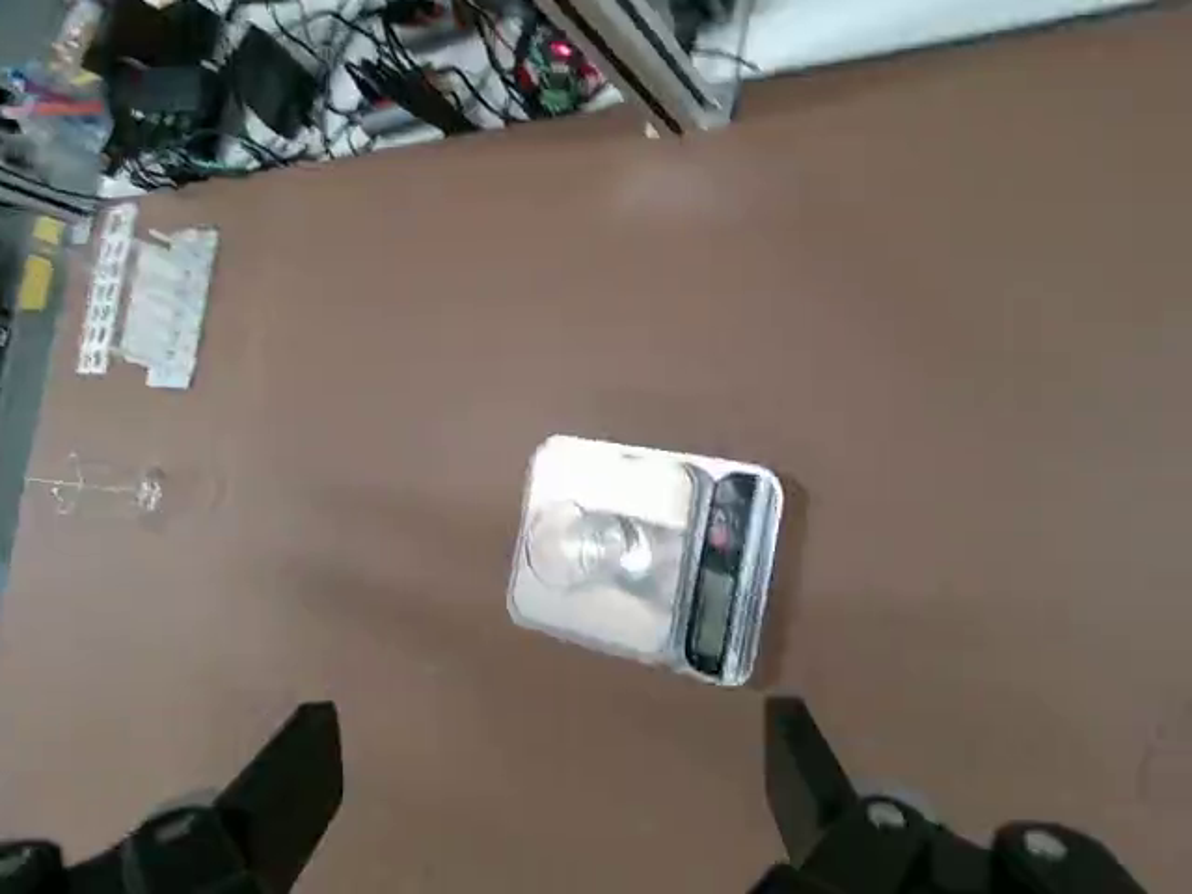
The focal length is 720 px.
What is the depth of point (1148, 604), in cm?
37.7
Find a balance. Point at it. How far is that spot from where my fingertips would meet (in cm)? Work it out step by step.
Where the fingertips would meet: at (558, 702), depth ≈ 15.6 cm
Balance: at (643, 559), depth ≈ 50.5 cm
Forward = object depth − fingertip depth = 50.5 − 15.6 = 34.9 cm
Right of the fingertips ≈ 4.0 cm
Down from the fingertips ≈ 2.2 cm
Straight-line distance = √(forward² + right² + down²) = √(34.9² + 4.0² + 2.2²) = 35.2 cm
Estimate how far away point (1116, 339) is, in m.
0.401
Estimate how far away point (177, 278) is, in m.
0.954
